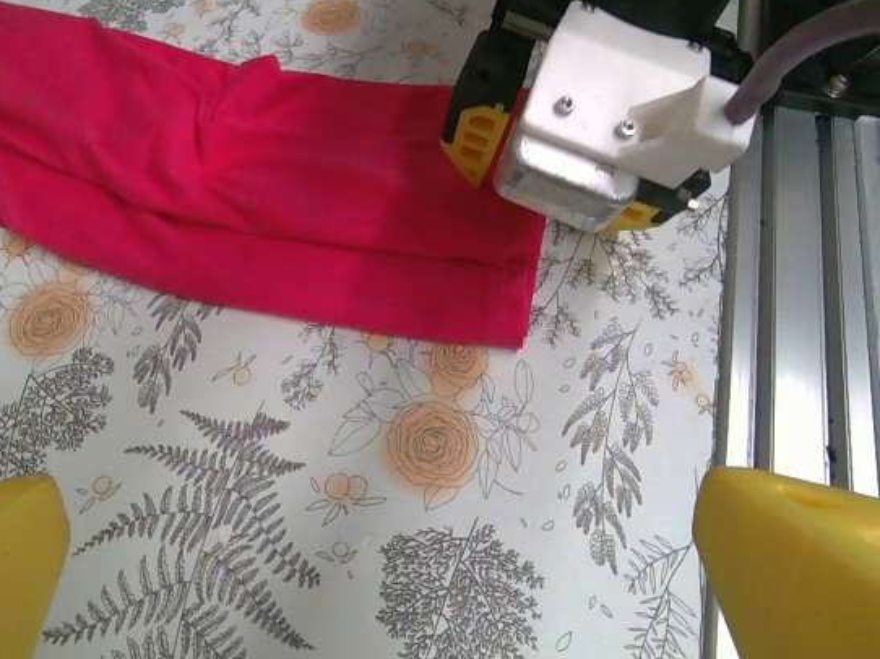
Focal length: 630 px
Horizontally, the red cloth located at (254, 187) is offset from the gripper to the left.
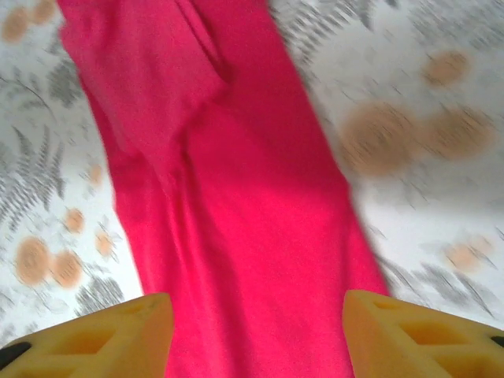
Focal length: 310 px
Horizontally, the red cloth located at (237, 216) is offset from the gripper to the left.
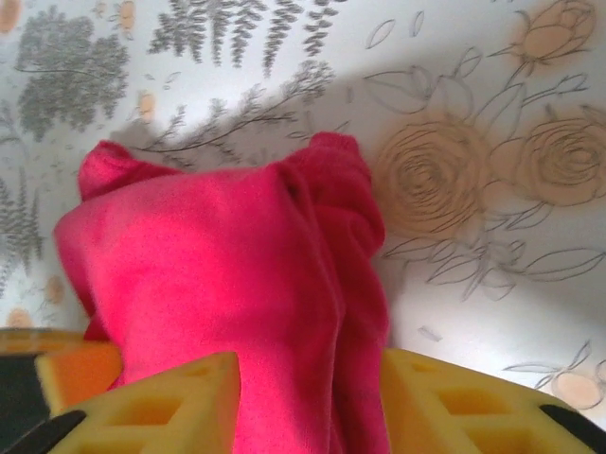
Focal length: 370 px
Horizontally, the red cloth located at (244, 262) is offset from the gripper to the left.
